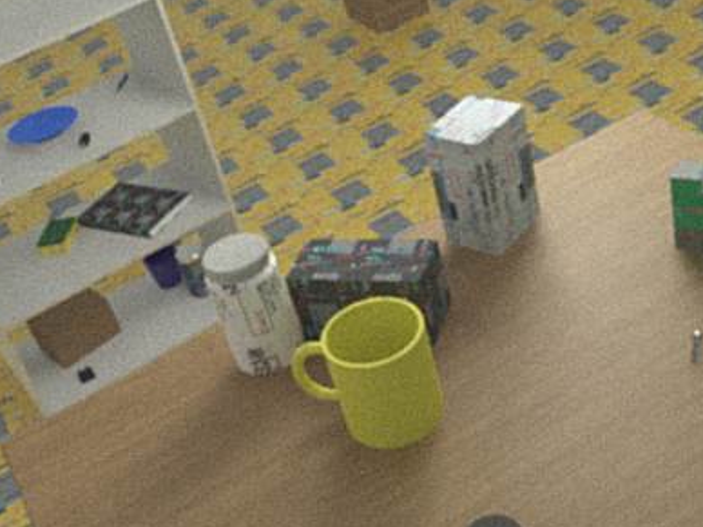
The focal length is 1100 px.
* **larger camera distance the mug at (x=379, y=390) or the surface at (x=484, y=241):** surface at (x=484, y=241)
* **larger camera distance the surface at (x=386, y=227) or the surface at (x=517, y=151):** surface at (x=386, y=227)
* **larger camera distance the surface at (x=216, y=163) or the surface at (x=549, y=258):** surface at (x=216, y=163)
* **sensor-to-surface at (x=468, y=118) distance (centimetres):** 105.0
